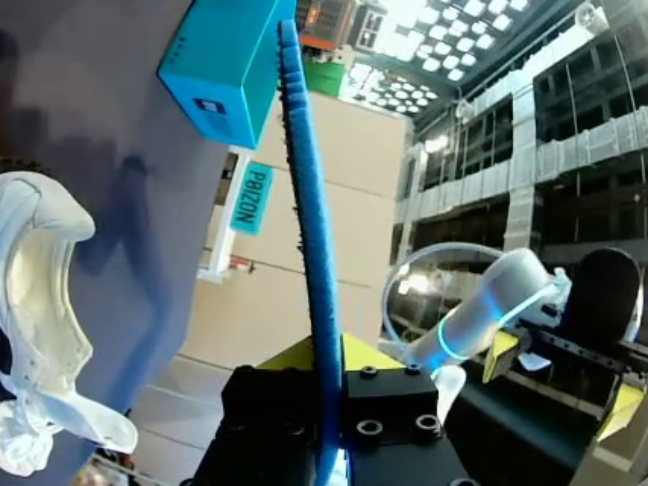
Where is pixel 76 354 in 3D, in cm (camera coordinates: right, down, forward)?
(-19.5, 9.4, 18.7)

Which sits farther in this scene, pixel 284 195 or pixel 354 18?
pixel 354 18

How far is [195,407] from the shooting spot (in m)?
2.071

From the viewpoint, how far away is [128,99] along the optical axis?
33.5 cm

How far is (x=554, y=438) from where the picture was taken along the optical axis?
3.031 meters

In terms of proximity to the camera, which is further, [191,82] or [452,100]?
[452,100]

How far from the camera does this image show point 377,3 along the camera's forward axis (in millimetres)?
3008

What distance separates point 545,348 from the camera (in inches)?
8.68

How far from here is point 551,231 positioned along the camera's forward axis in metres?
4.264

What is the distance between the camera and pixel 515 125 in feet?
15.425

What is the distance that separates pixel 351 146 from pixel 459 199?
408.6 cm

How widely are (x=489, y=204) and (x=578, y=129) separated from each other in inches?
89.17

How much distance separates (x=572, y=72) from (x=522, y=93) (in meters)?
1.112

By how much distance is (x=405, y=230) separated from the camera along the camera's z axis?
7267 mm

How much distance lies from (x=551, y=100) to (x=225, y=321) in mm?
5882

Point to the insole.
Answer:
(307, 205)

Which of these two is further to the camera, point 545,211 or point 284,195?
point 545,211

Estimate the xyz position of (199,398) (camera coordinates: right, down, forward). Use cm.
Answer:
(-92.4, 117.7, 207.2)
